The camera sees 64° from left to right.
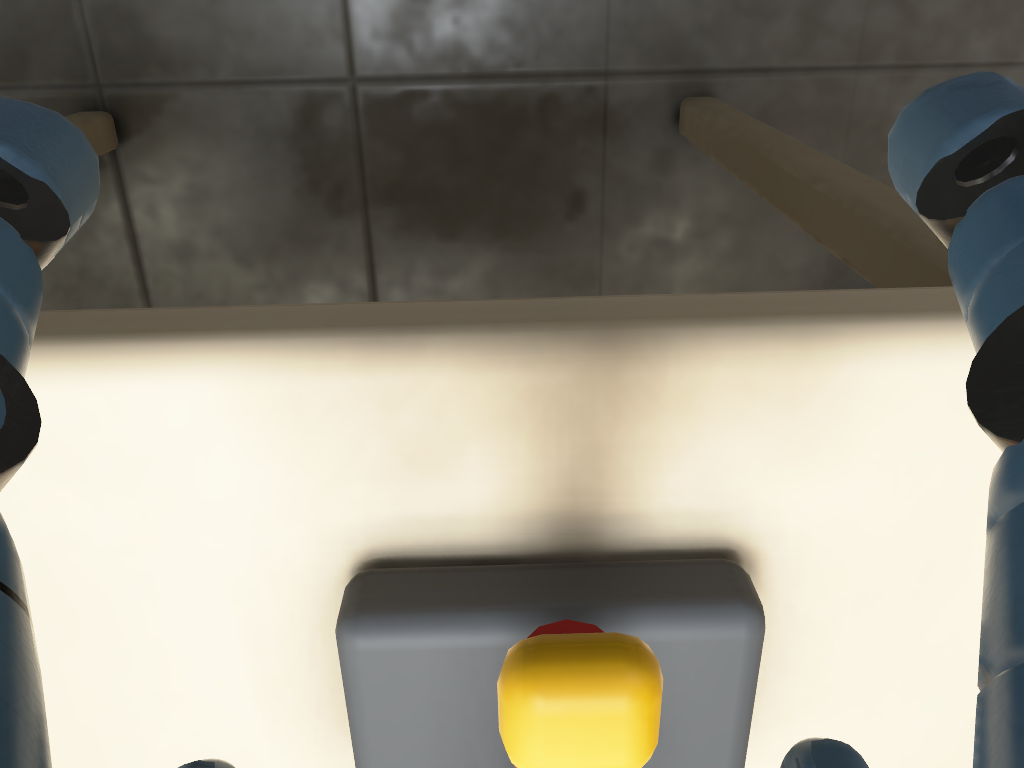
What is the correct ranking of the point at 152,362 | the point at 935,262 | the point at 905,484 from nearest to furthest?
the point at 152,362 → the point at 905,484 → the point at 935,262

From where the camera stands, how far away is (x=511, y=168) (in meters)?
1.02

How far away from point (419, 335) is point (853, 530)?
16.3cm

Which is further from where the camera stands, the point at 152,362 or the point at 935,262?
the point at 935,262

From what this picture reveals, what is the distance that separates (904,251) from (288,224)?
0.79 metres

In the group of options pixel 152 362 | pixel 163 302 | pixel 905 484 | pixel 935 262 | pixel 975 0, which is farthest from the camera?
pixel 163 302

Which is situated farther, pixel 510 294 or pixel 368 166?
pixel 510 294

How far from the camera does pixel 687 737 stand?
10.88 inches

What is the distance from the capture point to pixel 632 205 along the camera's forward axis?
3.409 ft

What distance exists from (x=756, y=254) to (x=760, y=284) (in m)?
0.04

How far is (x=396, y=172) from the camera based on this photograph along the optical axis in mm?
1015

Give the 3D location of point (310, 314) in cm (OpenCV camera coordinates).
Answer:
(-6.7, -2.3, 27.2)

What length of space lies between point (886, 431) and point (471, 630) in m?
0.15

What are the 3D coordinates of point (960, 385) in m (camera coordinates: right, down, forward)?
(0.142, 0.000, 0.259)

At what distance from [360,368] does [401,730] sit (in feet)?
0.40

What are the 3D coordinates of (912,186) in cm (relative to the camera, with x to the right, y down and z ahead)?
(4.9, -2.4, 10.1)

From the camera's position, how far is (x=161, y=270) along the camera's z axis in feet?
3.49

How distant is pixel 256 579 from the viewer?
287mm

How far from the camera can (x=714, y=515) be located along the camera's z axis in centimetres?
27.9

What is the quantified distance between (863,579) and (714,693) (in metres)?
0.07

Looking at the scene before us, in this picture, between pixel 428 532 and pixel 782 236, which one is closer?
pixel 428 532

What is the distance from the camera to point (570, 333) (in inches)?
10.14

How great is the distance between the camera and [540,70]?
966mm
